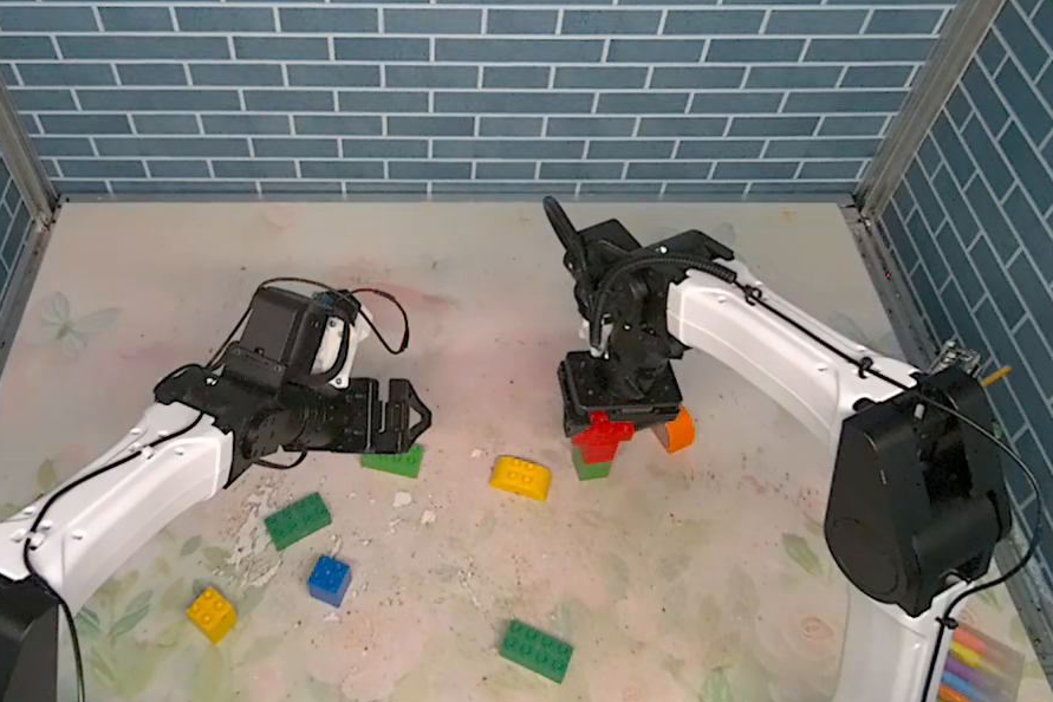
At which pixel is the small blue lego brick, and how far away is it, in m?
(330, 579), 0.856 m
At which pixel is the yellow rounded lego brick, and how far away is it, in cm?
(512, 473), 95.0 cm
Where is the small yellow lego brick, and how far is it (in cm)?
(216, 617), 83.3 cm
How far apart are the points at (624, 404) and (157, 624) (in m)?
0.51
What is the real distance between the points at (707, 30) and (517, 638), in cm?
73.6
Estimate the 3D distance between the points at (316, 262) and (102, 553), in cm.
69.9
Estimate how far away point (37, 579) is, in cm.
45.0
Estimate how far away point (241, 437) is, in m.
0.61
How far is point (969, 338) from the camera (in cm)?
106.7
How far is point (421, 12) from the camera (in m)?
1.04
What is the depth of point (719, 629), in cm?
86.1
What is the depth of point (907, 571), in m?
0.51
